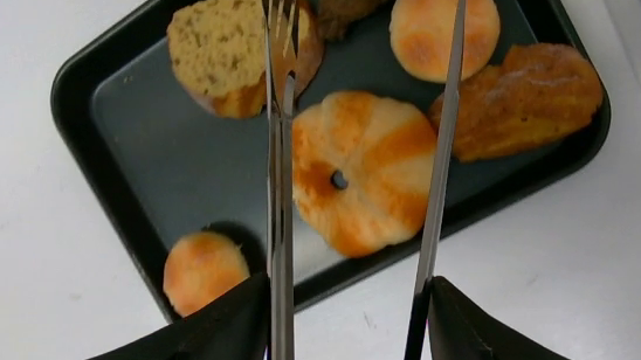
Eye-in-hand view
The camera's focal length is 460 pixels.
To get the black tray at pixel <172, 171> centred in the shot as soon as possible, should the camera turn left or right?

left

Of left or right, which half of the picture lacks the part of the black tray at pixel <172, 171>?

right

